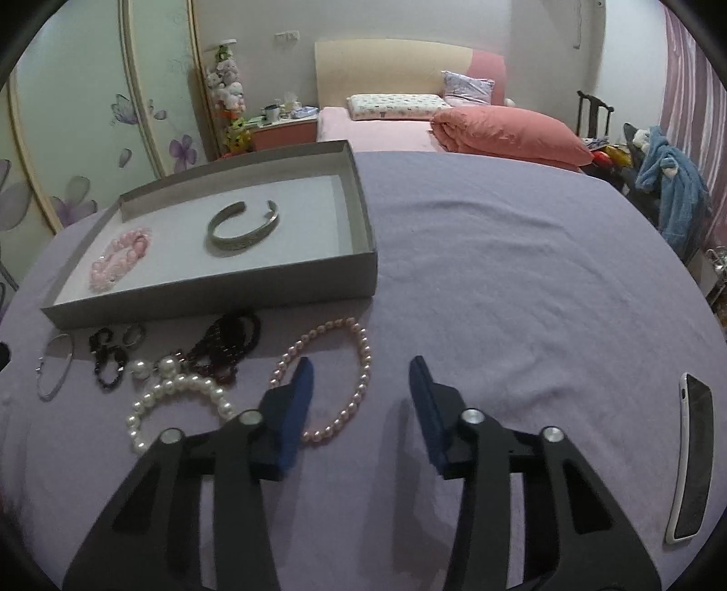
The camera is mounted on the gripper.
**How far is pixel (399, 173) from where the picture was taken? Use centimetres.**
The camera is 28.4 cm from pixel (399, 173).

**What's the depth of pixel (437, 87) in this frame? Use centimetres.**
About 159.3 cm from the camera.

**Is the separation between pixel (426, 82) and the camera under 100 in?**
Yes.

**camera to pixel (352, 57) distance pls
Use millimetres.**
Pixel (352, 57) sits about 1412 mm away.

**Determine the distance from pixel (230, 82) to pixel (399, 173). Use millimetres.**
1939 mm

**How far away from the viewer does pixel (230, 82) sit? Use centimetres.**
132.8 cm or so.

